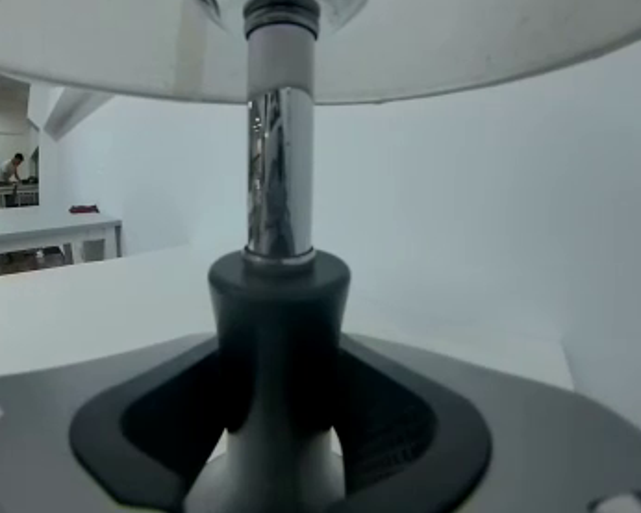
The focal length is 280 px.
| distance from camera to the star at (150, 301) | star not found |
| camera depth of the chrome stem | 7.5cm |
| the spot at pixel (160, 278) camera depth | 47.8cm |
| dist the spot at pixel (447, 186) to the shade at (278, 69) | 31.4cm |
